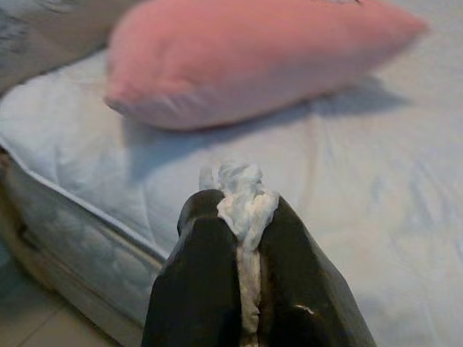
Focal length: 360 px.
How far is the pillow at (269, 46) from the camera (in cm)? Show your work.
Actual size ≈ 38.5 cm
Endpoints: (108, 72), (425, 22)
Size in the image = √((425 − 108)² + (72 − 22)²) = 321 px
Distance from the camera = focal length × actual size ÷ size in the image = 360 × 38.5 ÷ 321 = 43.2 cm
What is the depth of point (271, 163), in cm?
45.5
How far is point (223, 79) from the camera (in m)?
0.42
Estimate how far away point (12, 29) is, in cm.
58.0
